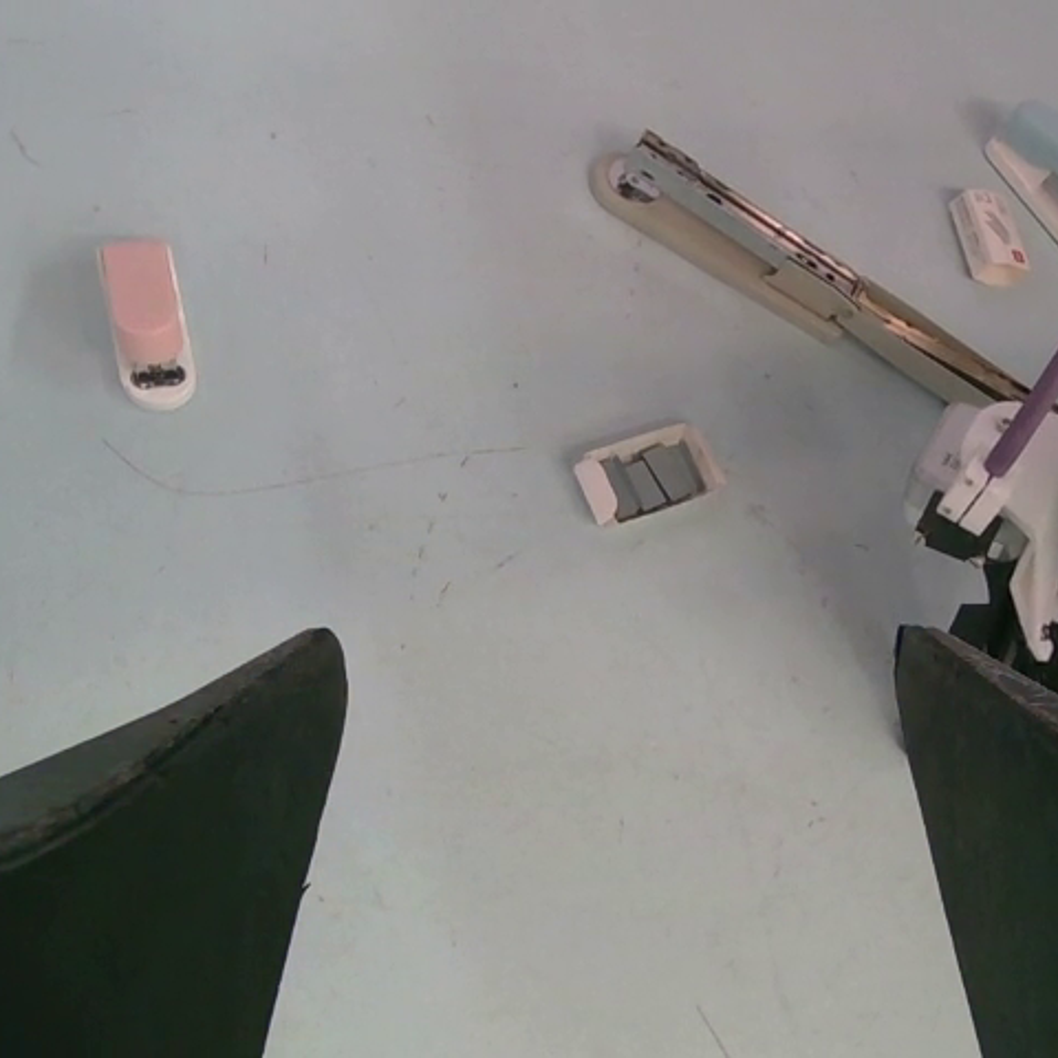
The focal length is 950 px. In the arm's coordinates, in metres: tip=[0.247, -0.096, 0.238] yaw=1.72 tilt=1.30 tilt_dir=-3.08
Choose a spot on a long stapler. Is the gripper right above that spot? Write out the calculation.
Long stapler: pixel (660, 192)
Going straight down, the gripper lands at: (435, 812)
Gap right in the image ≈ 0.085 m
Gap up in the image ≈ 0.300 m
Image right, in the arm's axes = (cos(yaw), sin(yaw)) = (cos(1.72), sin(1.72)) = (-0.149, 0.989)
Image up, in the arm's axes = (-sin(yaw), cos(yaw)) = (-0.989, -0.149)
Move = gap right * image right + gap up * image up = 0.085 * (-0.149, 0.989) + 0.300 * (-0.989, -0.149) = (-0.309, 0.039) m
New position = tip + move = (0.247, -0.096) + (-0.309, 0.039) = (-0.062, -0.057) m
Distance to move = sqrt((-0.309)^2 + 0.039^2) = 0.311 m
Lined up (within 0.02 m)? 0.311 >= 0.02, so no
